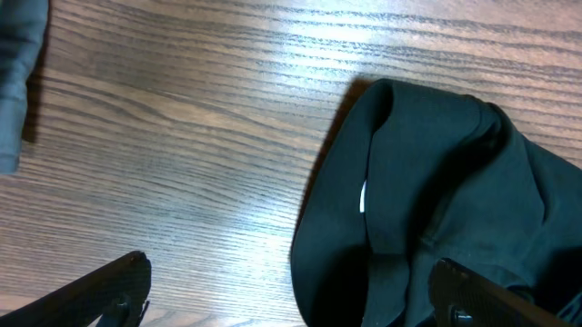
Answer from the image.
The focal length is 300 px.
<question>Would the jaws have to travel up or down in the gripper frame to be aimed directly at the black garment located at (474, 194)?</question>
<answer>down</answer>
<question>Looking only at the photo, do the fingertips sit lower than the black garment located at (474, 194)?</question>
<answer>yes</answer>
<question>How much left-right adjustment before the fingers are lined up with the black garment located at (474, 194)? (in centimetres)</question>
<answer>12.1 cm right</answer>
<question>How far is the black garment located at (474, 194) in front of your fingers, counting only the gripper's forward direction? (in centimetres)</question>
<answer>9.5 cm</answer>
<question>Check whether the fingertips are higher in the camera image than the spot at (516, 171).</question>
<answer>no</answer>
